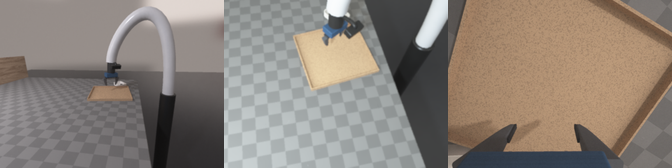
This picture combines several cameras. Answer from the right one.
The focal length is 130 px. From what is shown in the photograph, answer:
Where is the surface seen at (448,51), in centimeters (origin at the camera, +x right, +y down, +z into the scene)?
(-13.5, -3.9, 16.1)

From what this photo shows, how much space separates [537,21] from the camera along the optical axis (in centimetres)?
15.4

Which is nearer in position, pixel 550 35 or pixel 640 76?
pixel 550 35

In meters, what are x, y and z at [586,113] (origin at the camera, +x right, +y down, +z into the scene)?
(0.038, 0.043, 0.191)

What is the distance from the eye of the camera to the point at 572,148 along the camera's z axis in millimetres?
207

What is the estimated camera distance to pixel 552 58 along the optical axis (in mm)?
167

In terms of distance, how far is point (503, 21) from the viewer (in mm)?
152

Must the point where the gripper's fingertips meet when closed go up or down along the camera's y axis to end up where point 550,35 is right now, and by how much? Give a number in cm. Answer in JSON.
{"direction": "up", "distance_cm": 10.3}

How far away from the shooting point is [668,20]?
0.165 m

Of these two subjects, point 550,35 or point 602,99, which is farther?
point 602,99

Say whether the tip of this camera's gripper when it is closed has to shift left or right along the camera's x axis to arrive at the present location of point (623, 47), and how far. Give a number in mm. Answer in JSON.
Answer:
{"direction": "right", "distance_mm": 95}

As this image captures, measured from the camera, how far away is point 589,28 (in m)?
0.159

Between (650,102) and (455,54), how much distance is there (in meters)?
0.257

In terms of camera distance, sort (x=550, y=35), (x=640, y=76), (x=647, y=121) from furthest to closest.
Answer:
(x=647, y=121), (x=640, y=76), (x=550, y=35)

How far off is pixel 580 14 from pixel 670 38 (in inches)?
4.59

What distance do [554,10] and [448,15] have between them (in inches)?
4.76

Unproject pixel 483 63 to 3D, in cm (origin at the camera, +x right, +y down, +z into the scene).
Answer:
(-9.5, -2.5, 16.4)

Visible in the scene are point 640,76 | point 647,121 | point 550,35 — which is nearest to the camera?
point 550,35

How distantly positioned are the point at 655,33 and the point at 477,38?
0.217 metres

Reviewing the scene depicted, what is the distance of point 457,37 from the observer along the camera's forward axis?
0.144m

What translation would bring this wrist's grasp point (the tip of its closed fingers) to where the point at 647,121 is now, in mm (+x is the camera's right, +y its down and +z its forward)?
(150, 13, 63)

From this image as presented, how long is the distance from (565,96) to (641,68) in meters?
0.108

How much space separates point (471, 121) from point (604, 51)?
0.204 m

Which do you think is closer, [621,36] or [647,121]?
[621,36]

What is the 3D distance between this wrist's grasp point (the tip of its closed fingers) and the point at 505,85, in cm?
7.7

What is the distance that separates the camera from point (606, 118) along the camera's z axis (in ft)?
0.641

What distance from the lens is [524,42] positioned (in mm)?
160
